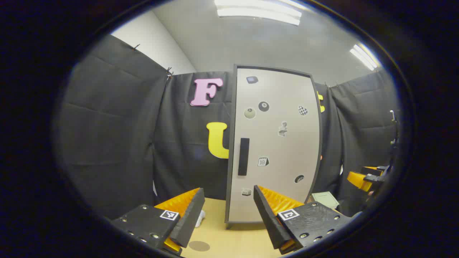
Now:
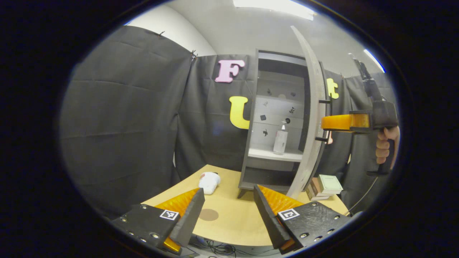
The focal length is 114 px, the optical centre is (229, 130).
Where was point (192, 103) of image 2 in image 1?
[166, 130]
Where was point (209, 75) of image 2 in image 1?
[184, 97]
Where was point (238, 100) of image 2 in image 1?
[216, 127]
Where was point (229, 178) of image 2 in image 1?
[216, 211]
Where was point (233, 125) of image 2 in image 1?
[213, 154]
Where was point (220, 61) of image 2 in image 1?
[196, 81]
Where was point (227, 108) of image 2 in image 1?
[204, 136]
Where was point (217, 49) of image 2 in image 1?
[197, 66]
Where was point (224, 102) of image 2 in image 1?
[201, 130]
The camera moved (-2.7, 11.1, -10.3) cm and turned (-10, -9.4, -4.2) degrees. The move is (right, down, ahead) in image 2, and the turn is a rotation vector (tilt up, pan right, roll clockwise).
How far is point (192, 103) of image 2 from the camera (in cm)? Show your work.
In image 1: (166, 130)
Lens distortion: too large to triangulate
Depth by eye ≈ 108.5 cm
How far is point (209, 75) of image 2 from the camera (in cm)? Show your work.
In image 1: (184, 97)
Lens distortion: too large to triangulate
Depth by eye ≈ 108.1 cm
